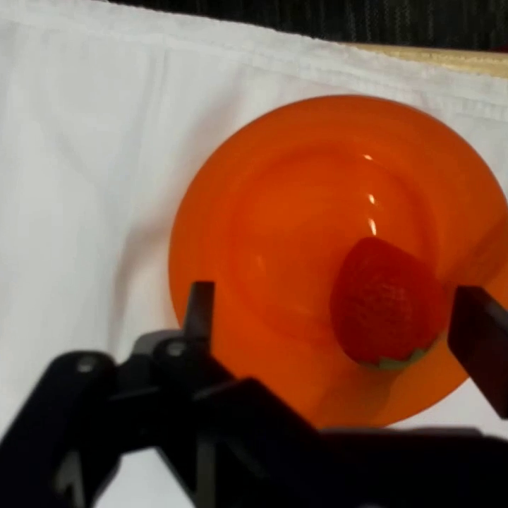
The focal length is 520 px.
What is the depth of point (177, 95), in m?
0.217
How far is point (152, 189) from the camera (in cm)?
22.4
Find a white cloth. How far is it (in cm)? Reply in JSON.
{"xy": [9, 124], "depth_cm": 22.4}
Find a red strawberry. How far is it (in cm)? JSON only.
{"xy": [389, 304], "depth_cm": 18.0}
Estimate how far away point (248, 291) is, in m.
0.204
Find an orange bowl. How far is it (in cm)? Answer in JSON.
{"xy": [345, 168], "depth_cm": 19.2}
